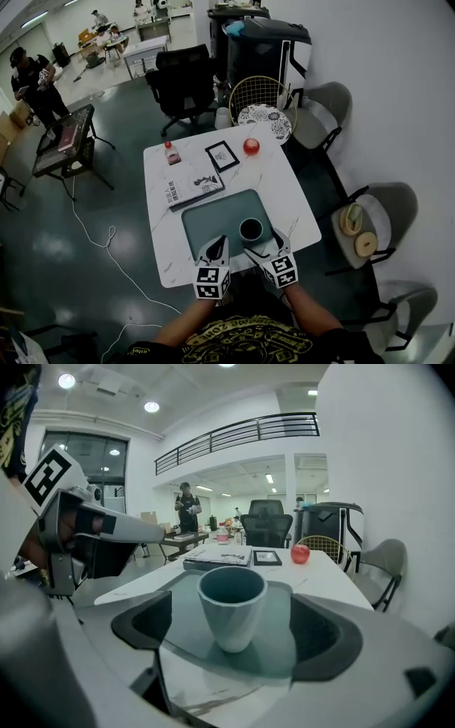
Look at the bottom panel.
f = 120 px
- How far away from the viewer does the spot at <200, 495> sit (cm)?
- 613.2 centimetres.
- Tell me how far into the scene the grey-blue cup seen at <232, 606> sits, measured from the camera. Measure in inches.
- 4.0 inches.
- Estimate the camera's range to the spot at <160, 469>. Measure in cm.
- 404.5 centimetres.
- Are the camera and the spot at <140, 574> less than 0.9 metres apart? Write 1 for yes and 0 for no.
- 0
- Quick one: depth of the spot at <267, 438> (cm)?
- 215.0 centimetres.
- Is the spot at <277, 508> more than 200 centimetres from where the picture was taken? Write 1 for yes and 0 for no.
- 0
